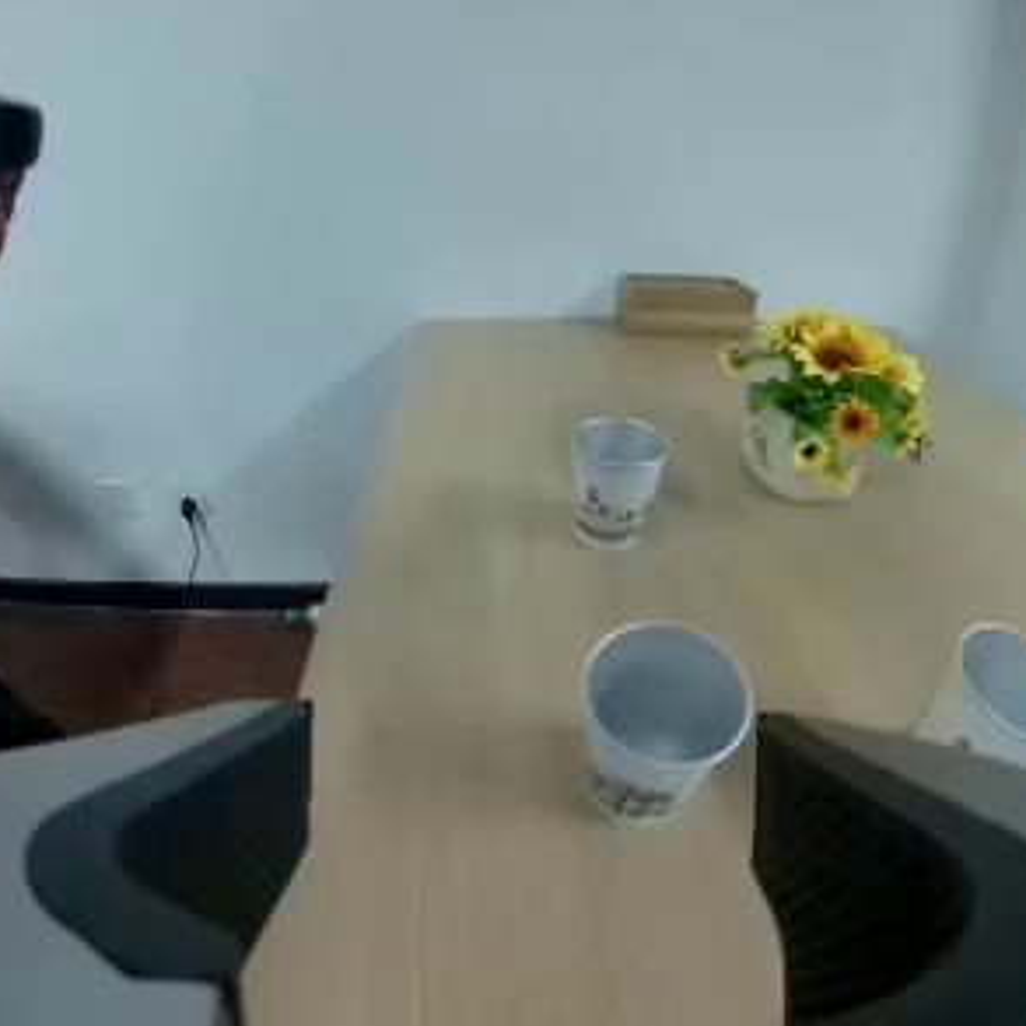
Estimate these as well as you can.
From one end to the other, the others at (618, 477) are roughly 10 cm.
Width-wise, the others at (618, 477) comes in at 7 cm.
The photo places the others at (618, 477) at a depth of 38 cm.
